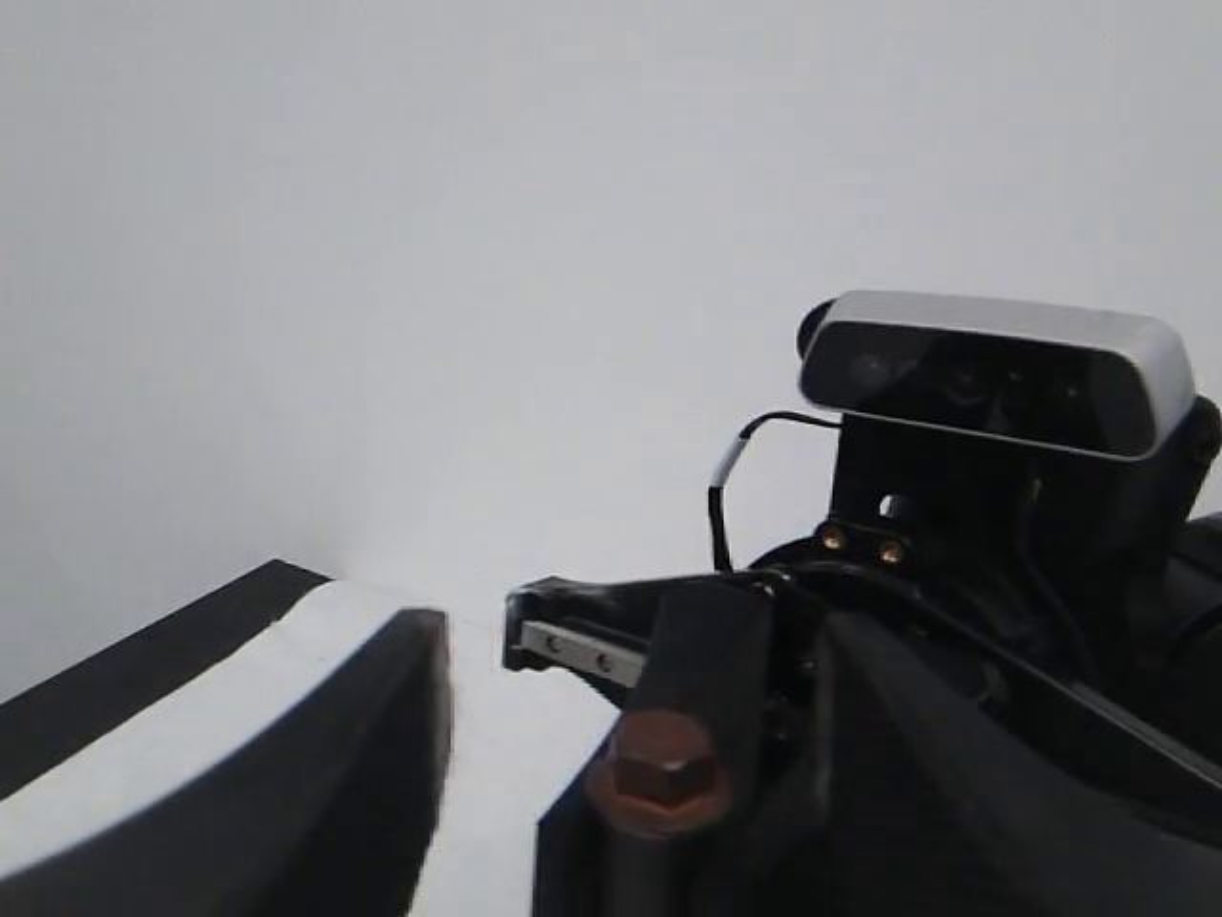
[INFO] object width the bolt located at (663, 759): 15mm
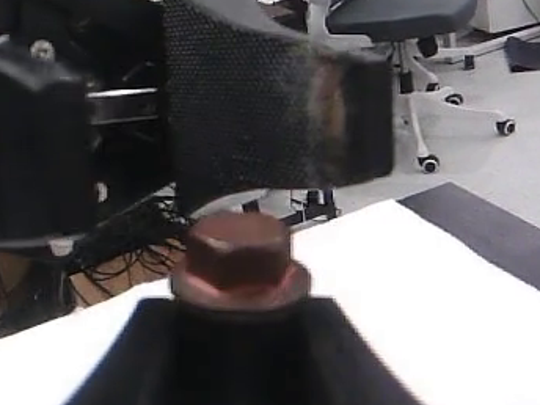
[INFO] object width the copper hex-head bolt located at (237, 267): 16mm
